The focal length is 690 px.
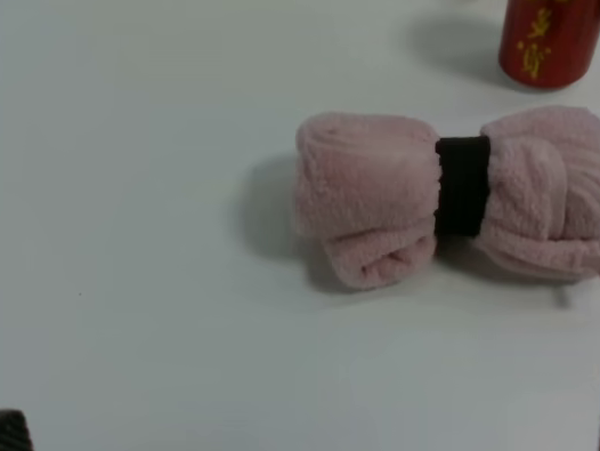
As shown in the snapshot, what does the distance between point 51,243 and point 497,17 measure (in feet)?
1.26

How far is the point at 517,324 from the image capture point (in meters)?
0.41

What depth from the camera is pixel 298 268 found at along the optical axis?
0.44 meters

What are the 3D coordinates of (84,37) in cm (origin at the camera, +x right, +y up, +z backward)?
(-18.0, 15.8, -59.0)

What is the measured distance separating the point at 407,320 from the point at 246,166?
0.16 meters

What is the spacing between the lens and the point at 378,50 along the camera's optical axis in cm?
55.1

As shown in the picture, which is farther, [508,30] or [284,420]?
[508,30]

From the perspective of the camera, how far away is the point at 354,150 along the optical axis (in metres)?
0.38

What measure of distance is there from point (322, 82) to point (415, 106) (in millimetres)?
75

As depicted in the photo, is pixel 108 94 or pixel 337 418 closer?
pixel 337 418

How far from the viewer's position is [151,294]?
42.9cm

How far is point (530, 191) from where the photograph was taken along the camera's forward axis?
0.38 m

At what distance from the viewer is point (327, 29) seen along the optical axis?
572 millimetres

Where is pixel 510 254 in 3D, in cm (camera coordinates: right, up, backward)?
(12.0, -1.6, -39.6)

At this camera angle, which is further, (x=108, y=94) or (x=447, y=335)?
(x=108, y=94)

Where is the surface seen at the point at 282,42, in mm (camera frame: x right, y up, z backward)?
(-14, 148, -567)

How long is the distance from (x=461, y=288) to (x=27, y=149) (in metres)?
0.33

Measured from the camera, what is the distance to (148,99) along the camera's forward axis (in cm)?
53.7

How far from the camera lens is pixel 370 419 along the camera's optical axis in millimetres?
373

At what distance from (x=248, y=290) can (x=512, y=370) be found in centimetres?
16.2

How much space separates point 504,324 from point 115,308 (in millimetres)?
233
